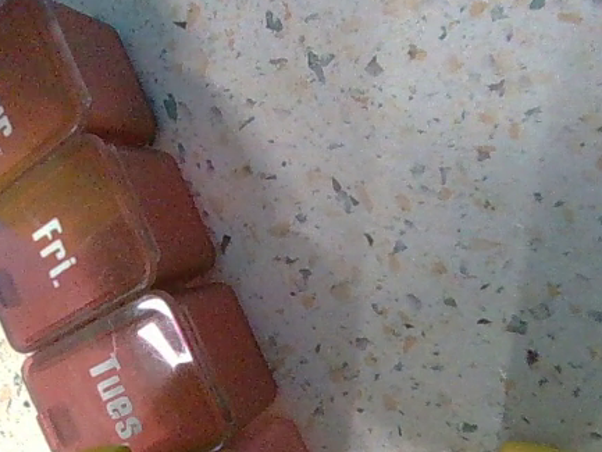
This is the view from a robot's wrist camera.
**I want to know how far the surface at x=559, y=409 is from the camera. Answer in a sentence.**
Its depth is about 8.6cm.

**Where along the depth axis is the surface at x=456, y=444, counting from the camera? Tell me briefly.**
About 9.3cm.

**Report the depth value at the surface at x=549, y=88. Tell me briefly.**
About 8.6cm from the camera.

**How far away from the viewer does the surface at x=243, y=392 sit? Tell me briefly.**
Looks like 9.2cm.

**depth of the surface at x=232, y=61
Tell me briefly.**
Looks like 10.6cm.

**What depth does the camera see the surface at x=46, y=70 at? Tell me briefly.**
Depth: 9.4cm.

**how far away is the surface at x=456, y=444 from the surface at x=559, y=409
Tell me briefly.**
~1.8cm

